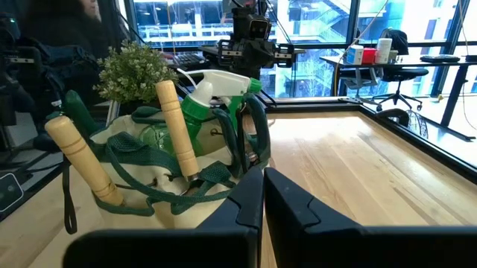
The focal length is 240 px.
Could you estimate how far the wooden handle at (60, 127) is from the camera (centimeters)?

17.6 centimeters

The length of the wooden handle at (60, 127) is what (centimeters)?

9.3 centimeters

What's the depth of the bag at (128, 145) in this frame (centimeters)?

23.8 centimeters

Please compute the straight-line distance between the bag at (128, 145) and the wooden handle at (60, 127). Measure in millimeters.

67 millimeters

